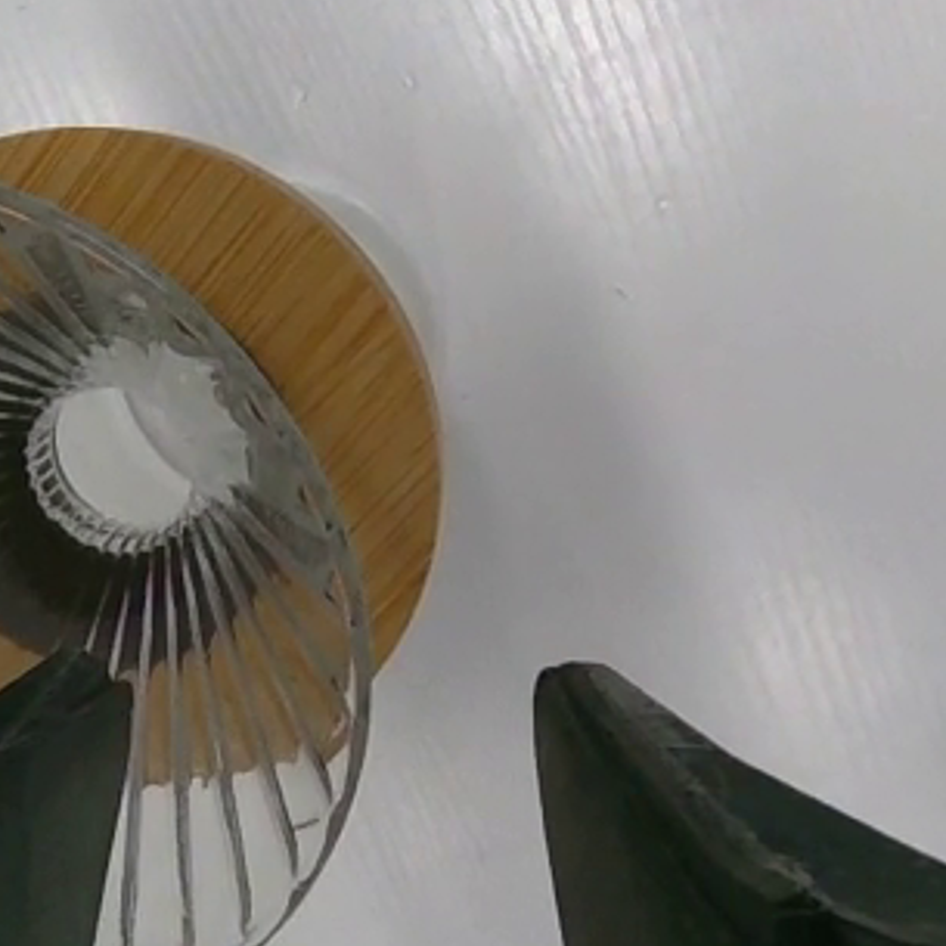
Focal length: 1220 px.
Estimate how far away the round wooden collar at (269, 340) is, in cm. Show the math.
Actual size ≈ 7.4 cm
Edge pixels: (85, 127), (435, 533)
Size in pixels = √((435 - 85)² + (533 - 127)²) = 536 px
Distance from the camera = focal length · actual size / size in pixels = 1220 · 7.4 / 536 = 16.8 cm
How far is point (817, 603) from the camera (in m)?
0.318
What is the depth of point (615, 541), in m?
0.320
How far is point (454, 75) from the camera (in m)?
0.291
